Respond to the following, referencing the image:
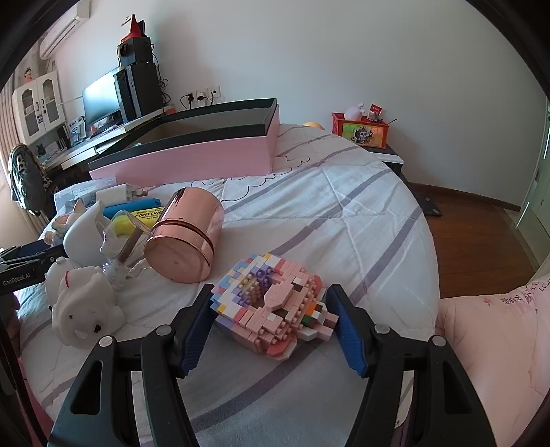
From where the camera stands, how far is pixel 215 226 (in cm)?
13.4

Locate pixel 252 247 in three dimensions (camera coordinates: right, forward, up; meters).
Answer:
(-0.013, 0.148, -0.008)

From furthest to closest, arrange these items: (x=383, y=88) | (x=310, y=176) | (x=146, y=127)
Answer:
(x=383, y=88) → (x=146, y=127) → (x=310, y=176)

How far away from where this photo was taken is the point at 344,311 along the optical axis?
0.283ft

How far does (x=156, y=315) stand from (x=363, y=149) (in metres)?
0.317

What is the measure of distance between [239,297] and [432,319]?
117mm

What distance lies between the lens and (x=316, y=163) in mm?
237

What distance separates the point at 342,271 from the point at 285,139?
0.843 feet

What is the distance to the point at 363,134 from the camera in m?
1.049

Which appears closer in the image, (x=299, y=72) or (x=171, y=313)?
(x=171, y=313)

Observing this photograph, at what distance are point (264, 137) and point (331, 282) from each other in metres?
0.155

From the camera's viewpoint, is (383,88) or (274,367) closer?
(274,367)

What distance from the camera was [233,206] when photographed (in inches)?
7.33

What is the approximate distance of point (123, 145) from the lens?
0.962 feet

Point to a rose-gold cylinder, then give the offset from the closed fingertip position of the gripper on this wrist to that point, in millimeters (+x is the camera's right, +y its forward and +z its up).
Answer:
[185,234], offset (-49, -17, 37)

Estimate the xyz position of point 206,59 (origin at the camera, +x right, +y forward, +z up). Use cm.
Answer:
(-41.7, 97.3, 114.2)

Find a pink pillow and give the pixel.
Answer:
(498, 344)

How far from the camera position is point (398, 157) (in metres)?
1.006

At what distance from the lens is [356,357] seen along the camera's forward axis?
0.217ft

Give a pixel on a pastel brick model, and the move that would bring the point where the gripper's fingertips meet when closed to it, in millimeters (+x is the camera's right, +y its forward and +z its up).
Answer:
(271, 306), offset (-1, -41, 6)
